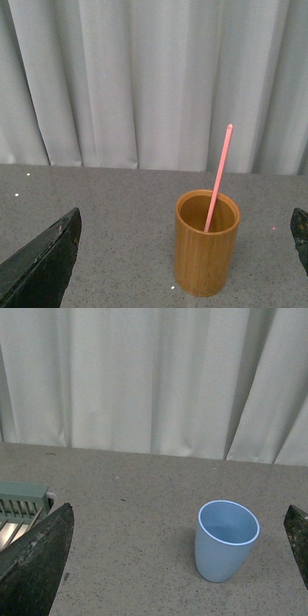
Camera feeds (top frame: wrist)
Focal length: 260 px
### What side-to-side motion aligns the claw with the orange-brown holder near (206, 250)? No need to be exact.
5 cm right

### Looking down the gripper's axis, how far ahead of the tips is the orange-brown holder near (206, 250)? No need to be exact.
around 14 cm

